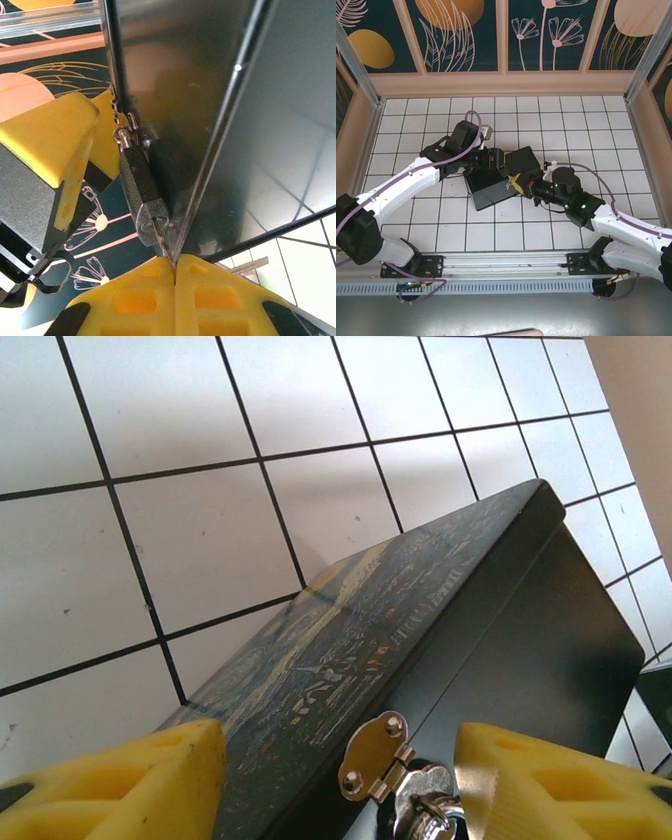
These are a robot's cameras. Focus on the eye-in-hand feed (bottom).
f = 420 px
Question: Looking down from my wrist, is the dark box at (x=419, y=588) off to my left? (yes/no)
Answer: no

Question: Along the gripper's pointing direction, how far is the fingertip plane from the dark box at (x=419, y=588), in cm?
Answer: 6.2

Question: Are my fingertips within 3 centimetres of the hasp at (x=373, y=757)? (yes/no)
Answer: yes

